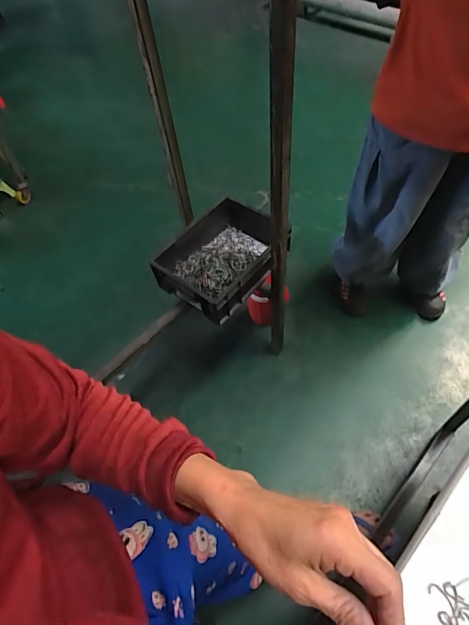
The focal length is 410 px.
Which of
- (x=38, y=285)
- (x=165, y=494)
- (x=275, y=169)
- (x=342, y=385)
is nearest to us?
(x=165, y=494)

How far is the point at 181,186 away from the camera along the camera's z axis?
1082 mm

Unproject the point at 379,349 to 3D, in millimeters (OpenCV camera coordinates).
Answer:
(492, 122, 1362)

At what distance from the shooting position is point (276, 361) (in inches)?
54.09

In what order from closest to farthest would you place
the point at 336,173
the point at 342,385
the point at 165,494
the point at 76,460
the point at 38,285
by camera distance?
the point at 165,494 → the point at 76,460 → the point at 342,385 → the point at 38,285 → the point at 336,173

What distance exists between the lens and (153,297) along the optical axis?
1.529 metres

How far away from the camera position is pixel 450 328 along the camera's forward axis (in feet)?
4.597

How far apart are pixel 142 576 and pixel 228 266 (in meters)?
0.762

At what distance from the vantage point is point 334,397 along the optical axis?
1288 millimetres

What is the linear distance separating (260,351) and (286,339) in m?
0.105

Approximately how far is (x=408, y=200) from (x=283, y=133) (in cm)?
50.3

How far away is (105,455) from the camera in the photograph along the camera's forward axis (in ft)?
1.190

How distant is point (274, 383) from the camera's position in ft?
4.406

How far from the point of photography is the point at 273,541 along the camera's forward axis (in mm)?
273

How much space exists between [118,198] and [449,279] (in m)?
1.344

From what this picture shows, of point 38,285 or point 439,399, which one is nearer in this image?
point 439,399

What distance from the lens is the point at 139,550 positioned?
494 millimetres

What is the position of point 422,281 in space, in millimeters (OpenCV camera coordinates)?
(636, -107, 1341)

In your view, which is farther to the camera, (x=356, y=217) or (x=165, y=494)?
(x=356, y=217)

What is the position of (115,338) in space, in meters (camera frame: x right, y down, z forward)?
(-0.435, 0.089, 1.517)

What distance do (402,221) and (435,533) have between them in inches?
34.92

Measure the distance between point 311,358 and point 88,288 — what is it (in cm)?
88.6

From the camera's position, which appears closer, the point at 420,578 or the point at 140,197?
the point at 420,578
